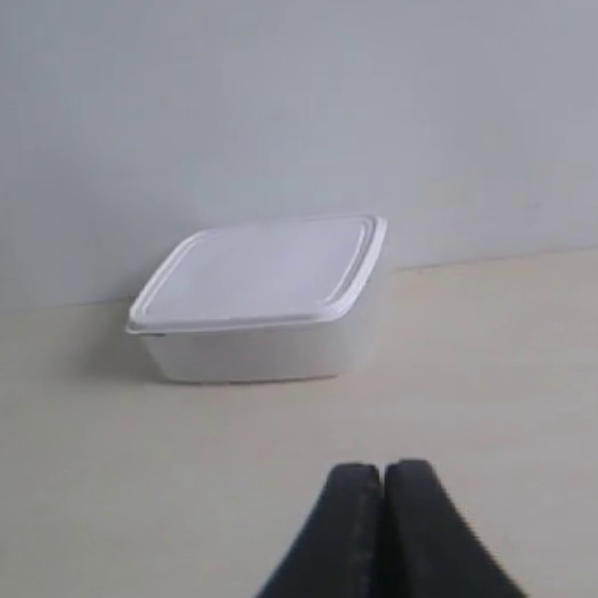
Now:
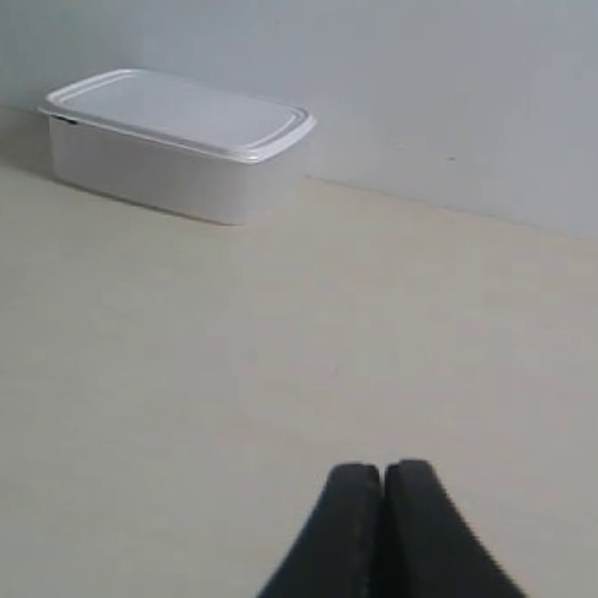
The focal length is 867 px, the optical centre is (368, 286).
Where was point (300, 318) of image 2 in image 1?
[447, 476]
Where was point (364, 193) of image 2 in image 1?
[460, 271]
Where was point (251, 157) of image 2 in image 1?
[338, 312]
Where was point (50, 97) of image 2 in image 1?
[133, 310]
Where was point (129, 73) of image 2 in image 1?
[194, 242]
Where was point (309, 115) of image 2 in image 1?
[378, 221]
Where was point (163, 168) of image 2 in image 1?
[259, 346]
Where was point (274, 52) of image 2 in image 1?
[320, 174]
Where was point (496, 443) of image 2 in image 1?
out of view
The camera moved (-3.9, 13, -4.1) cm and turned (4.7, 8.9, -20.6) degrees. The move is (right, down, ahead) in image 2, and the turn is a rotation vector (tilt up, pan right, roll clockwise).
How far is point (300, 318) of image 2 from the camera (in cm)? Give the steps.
Match in image 1: (447, 476)
Lens distortion: small
Corrected for the turn = (447, 476) rotated by (-4.7, -8.9, 20.6) degrees = (228, 544)
Parallax in y = 544 - 318 = 226 px
Pixels from centre = 544 - 286 = 258 px
Depth = (focal length * move down - pixels from centre * move ahead) / parallax = (867 * 13 - 258 * (-4.1)) / 226 = (11271 - (-1057.8)) / 226 = 12328.8 / 226 = 54.6 cm
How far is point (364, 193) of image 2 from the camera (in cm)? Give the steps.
Match in image 1: (460, 271)
Lens distortion: small
Corrected for the turn = (460, 271) rotated by (-4.7, -8.9, 20.6) degrees = (315, 350)
Parallax in y = 350 - 193 = 157 px
Pixels from centre = 350 - 286 = 64 px
Depth = (focal length * move down - pixels from centre * move ahead) / parallax = (867 * 13 - 64 * (-4.1)) / 157 = (11271 - (-262.4)) / 157 = 11533.4 / 157 = 73.5 cm
